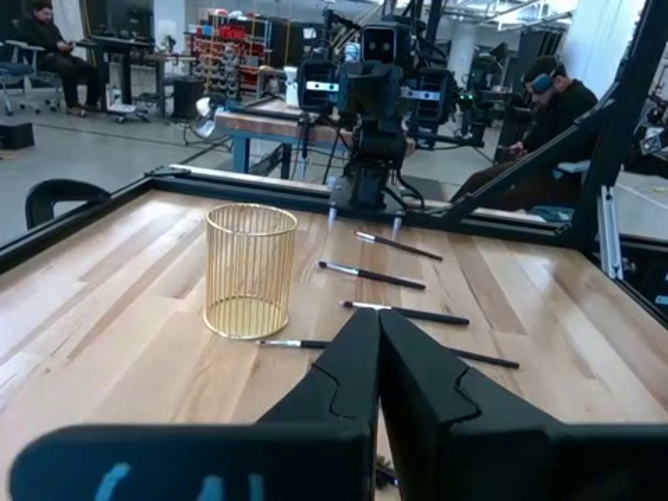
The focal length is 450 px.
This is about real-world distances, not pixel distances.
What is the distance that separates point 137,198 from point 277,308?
42.2 centimetres

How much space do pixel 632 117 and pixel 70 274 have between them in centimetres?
76.4

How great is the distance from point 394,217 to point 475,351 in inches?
13.64

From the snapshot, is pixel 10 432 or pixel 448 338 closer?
pixel 10 432

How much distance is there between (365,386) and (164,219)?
0.629 m

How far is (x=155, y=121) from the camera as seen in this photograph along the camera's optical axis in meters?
5.041

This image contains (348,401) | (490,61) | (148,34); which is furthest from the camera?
(148,34)

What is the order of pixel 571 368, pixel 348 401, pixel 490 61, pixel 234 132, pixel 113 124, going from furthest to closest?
pixel 113 124 → pixel 490 61 → pixel 234 132 → pixel 571 368 → pixel 348 401

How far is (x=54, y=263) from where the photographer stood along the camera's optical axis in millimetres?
484

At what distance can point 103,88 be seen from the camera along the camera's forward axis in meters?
4.624

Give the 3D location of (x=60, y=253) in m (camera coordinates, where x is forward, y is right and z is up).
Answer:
(0.506, -0.306, -0.004)

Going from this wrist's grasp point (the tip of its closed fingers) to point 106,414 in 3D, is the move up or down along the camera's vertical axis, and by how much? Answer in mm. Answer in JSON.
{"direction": "down", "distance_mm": 89}

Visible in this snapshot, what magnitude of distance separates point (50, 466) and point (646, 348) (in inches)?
21.54

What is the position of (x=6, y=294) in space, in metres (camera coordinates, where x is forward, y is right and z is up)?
(0.419, -0.305, -0.041)

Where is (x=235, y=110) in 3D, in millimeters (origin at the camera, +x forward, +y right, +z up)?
(1821, -394, 562)

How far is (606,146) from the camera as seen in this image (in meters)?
0.671

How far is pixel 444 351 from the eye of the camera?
0.081 meters

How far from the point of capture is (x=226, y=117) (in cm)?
171.5

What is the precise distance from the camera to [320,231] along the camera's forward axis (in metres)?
0.666

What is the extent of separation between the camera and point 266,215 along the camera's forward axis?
16.51 inches

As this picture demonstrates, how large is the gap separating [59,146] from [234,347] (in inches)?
171.28

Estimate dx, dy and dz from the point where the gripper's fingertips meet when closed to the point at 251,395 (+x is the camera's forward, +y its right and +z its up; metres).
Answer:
(0.223, -0.073, -0.087)

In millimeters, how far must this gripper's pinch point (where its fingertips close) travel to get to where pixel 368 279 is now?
428

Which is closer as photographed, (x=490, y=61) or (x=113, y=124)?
(x=490, y=61)

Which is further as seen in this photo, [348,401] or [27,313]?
[27,313]

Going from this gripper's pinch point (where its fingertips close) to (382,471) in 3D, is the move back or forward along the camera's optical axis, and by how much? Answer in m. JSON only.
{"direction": "forward", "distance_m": 0.172}

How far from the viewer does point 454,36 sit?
3.625m
